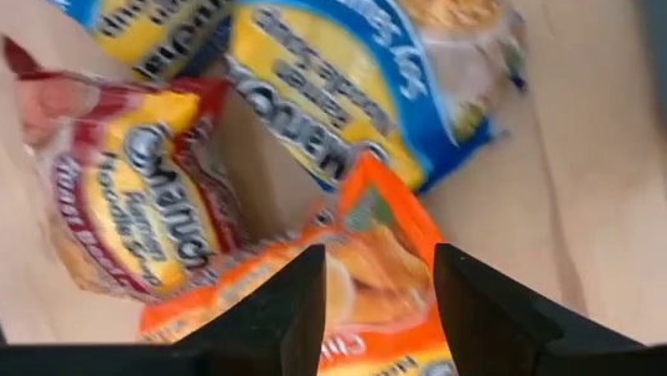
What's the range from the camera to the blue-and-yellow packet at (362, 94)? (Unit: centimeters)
14.4

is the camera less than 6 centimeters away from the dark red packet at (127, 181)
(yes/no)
no

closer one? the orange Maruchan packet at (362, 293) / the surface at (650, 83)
orange Maruchan packet at (362, 293)

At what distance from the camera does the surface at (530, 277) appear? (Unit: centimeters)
18.7

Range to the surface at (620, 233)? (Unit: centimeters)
17.7

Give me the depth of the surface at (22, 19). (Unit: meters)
0.222

